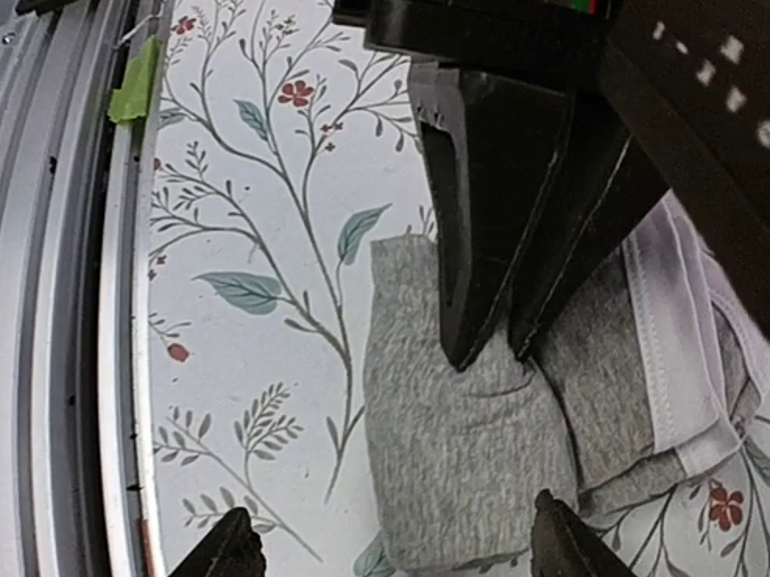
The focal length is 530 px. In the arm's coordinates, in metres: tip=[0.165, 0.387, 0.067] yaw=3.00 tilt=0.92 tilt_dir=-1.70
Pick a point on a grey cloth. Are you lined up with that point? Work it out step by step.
Grey cloth: pixel (457, 457)
Going straight down, the gripper lands at: (399, 526)
Offset right in the image ≈ 0.015 m
Offset up in the image ≈ 0.017 m
Image right, in the arm's axes = (cos(yaw), sin(yaw)) = (cos(3.00), sin(3.00)) = (-0.990, 0.141)
Image up, in the arm's axes = (-sin(yaw), cos(yaw)) = (-0.141, -0.990)
Move = offset right × image right + offset up × image up = 0.015 × (-0.990, 0.141) + 0.017 × (-0.141, -0.990) = (-0.017, -0.015) m
New position = tip + move = (0.165, 0.387) + (-0.017, -0.015) = (0.148, 0.372) m
Distance to move = √((-0.017)² + (-0.015)²) = 0.023 m
Lined up (within 0.02 m)? 0.023 ≥ 0.02, so no
